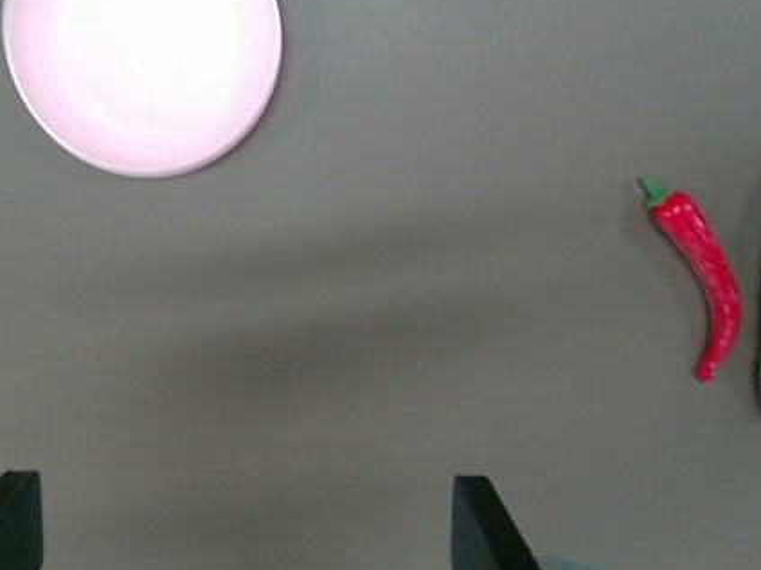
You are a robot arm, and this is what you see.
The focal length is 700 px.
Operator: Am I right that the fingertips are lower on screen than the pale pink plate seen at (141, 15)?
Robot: yes
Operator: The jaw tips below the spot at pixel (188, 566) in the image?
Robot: no
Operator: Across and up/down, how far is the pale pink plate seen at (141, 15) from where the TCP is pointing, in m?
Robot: 0.101 meters to the left and 0.185 meters up
